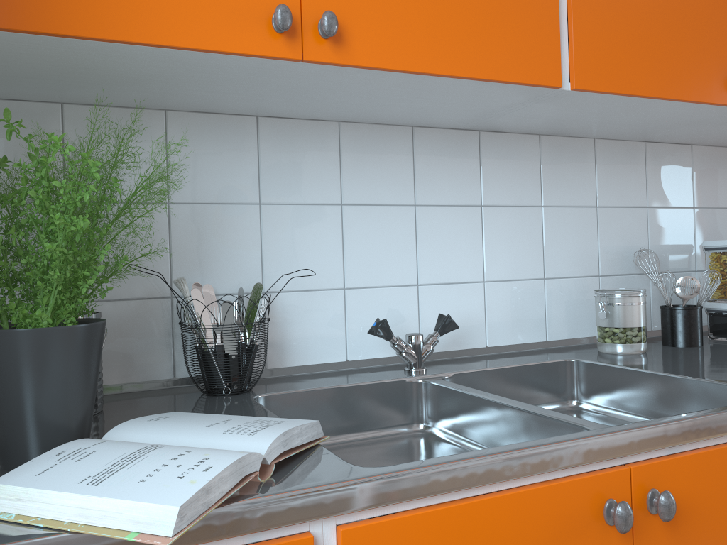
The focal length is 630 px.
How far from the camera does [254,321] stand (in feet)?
4.00

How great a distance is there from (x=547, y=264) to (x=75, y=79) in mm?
1168

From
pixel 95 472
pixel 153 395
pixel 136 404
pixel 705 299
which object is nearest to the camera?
pixel 95 472

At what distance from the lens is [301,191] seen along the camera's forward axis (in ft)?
4.45

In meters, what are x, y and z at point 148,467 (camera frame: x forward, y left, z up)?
(0.62, 0.19, -0.20)

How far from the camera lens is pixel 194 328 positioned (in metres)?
1.20

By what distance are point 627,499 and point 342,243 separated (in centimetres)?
77

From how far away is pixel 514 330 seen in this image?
1.58 metres

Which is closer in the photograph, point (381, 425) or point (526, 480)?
point (526, 480)

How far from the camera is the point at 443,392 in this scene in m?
1.20

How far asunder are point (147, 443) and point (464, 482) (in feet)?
1.21

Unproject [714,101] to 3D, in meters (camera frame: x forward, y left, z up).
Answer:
(1.35, -0.80, 0.35)

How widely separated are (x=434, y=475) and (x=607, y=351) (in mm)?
934

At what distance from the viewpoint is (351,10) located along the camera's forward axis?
1.01 meters

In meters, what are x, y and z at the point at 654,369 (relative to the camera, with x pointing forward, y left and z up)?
(1.25, -0.62, -0.21)

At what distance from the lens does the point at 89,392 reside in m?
0.77

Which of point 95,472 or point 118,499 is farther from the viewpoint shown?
point 95,472

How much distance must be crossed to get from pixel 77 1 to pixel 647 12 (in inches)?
42.4

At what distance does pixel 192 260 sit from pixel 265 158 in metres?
0.26

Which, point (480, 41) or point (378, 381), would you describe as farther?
point (378, 381)

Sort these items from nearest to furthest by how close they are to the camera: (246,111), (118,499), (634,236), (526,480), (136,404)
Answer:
(118,499) < (526,480) < (136,404) < (246,111) < (634,236)

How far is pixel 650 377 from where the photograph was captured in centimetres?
123

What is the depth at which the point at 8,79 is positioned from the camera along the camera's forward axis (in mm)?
1022
